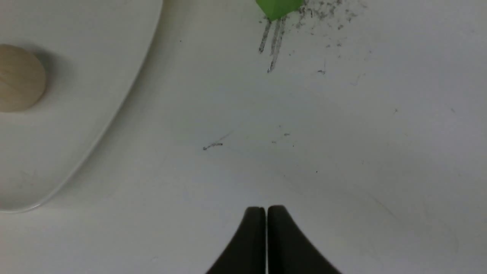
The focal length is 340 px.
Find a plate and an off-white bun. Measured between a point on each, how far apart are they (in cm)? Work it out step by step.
Plate: pixel (86, 36), depth ≈ 30.4 cm
Off-white bun: pixel (23, 72), depth ≈ 25.6 cm
Gap across the image ≈ 4.8 cm
Depth gap = 30.4 - 25.6 = 4.8 cm
Total distance = √(gap across the image² + depth gap²) = √(4.8² + 4.8²) = 6.8 cm
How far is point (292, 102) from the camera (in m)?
0.30
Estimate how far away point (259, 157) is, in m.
0.28
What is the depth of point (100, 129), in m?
0.27
